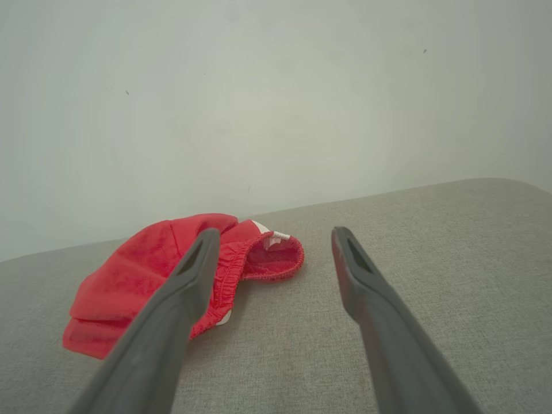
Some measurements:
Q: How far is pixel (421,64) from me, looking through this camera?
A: 52.7 cm
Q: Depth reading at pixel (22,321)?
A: 32.5 cm
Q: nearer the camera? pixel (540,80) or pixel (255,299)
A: pixel (255,299)
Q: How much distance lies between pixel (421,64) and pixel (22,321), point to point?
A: 73.1 cm
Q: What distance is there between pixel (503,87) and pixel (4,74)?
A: 100.5 cm
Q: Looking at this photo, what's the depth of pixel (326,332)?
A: 22.4 cm
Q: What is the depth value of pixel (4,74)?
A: 59.1 cm
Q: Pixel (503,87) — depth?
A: 52.7 cm
